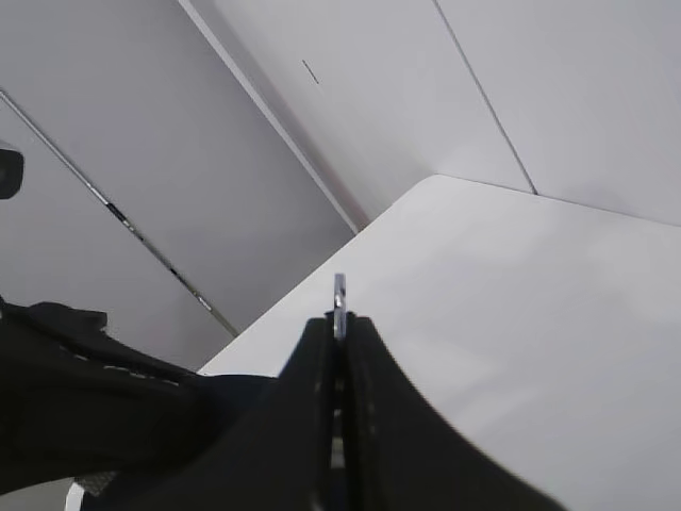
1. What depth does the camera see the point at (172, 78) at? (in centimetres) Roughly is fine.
101 centimetres
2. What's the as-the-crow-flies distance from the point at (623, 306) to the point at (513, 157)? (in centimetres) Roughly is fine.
19 centimetres
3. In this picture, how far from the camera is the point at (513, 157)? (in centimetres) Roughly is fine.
52 centimetres
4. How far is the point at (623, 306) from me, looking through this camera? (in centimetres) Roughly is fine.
38 centimetres
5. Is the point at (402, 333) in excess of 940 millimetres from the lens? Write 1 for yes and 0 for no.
0
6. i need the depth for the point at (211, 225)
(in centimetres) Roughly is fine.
110 centimetres
